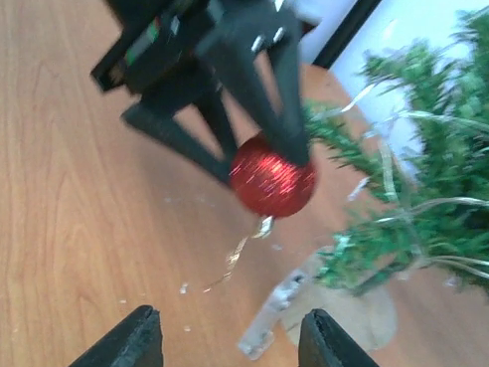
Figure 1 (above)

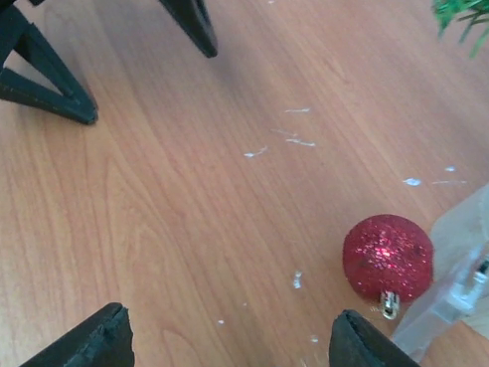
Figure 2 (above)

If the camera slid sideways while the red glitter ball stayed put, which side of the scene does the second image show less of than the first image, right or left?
right
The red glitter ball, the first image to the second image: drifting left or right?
right
